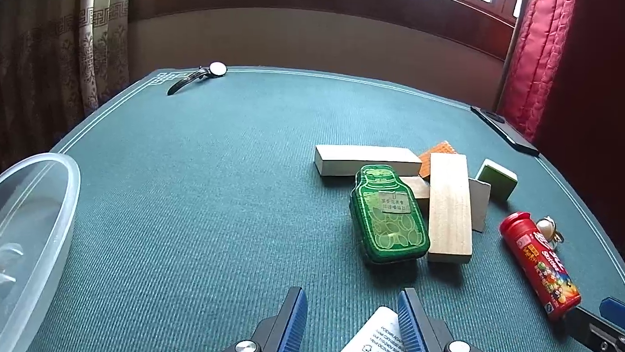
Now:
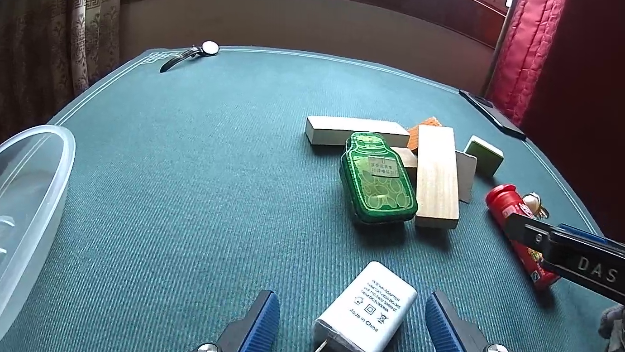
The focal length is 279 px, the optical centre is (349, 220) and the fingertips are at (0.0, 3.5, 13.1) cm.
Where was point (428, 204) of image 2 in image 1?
[440, 239]
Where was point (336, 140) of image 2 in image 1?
[345, 171]
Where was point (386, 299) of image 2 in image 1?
[395, 346]
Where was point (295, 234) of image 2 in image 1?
[304, 275]
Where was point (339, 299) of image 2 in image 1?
[347, 348]
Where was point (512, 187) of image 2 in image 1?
[526, 215]
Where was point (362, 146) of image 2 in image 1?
[372, 181]
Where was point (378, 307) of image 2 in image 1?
out of view
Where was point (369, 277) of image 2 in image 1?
[378, 323]
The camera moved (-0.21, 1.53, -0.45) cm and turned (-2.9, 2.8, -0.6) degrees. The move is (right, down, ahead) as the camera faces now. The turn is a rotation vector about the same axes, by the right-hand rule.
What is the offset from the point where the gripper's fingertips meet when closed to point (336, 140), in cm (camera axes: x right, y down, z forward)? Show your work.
In image 1: (345, 171)
Lens distortion: too large to triangulate
Estimated depth: about 22.8 cm
Right of the camera: about -1.2 cm
Down from the camera: about -6.8 cm
Offset = (right, down, depth) - fingertips = (-1.2, -6.8, 22.8) - (0.0, 3.5, 13.1) = (-1.2, -10.3, 9.7) cm
Would closing now pinch that exact spot? no
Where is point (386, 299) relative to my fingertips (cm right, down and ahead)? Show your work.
In image 1: (395, 346)
Lens distortion: too large to triangulate
Estimated depth: about 12.1 cm
Right of the camera = (x - centre x) * depth / focal length = (386 - 349) * 12.1 / 279 = 1.6 cm
Down from the camera = (y - centre y) * depth / focal length = (299 - 220) * 12.1 / 279 = 3.4 cm
Offset = (right, down, depth) - fingertips = (1.6, 3.4, 12.1) - (0.0, 3.5, 13.1) = (1.6, -0.1, -1.0) cm
Would closing now pinch that exact spot? yes
